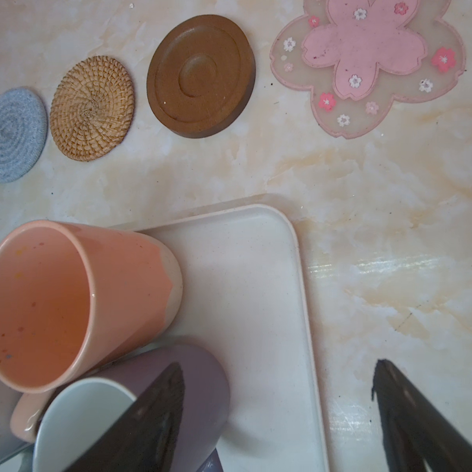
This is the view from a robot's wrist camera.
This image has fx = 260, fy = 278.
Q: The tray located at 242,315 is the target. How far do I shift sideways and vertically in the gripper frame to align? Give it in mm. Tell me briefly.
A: Move 29 millimeters to the left and 67 millimeters down.
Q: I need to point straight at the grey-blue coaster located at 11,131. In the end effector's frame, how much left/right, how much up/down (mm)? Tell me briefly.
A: Go 306 millimeters to the left and 46 millimeters up.
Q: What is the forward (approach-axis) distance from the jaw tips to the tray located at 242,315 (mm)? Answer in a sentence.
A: In the gripper's forward direction, the gap from the tips to the tray located at 242,315 measures 102 millimeters.
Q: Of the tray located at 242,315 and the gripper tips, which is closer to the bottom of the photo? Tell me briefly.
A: The gripper tips are nearer the bottom of the photo than the tray located at 242,315.
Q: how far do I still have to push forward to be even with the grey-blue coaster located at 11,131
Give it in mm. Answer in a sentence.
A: The remaining forward travel before the fingers are even with the grey-blue coaster located at 11,131 is 253 millimeters.
